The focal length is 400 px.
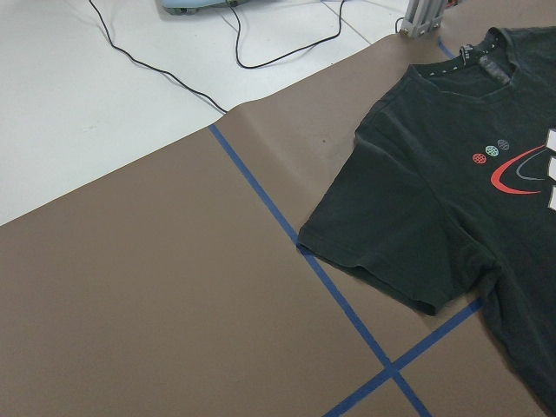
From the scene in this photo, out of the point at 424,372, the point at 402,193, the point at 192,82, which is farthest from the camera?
the point at 192,82

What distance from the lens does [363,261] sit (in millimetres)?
479

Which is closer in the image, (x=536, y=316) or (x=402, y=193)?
(x=536, y=316)

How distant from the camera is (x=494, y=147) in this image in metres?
0.565

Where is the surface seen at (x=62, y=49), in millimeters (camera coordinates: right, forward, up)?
(-439, 821, 328)

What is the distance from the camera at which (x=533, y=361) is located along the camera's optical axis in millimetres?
423

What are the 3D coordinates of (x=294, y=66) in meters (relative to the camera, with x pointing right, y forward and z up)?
(0.032, 0.797, 0.285)

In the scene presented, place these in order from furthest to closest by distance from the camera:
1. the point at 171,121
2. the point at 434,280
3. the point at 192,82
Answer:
the point at 192,82
the point at 171,121
the point at 434,280

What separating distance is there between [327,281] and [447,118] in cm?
30.7

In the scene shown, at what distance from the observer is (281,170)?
0.551 m

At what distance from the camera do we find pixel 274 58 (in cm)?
80.7

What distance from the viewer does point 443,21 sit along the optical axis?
0.692 metres

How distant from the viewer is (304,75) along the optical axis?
787 millimetres

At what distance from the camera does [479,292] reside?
462mm

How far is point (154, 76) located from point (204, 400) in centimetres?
60.8

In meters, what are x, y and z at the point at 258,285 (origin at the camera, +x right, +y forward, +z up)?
(-0.023, 0.474, -0.087)

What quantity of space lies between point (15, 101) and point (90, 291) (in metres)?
0.492

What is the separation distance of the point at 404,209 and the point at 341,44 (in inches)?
18.17

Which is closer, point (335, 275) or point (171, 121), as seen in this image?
point (335, 275)

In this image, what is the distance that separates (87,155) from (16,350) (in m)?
0.356

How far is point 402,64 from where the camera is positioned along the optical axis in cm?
64.6

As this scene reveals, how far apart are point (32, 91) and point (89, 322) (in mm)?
534

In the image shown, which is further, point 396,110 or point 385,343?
point 396,110
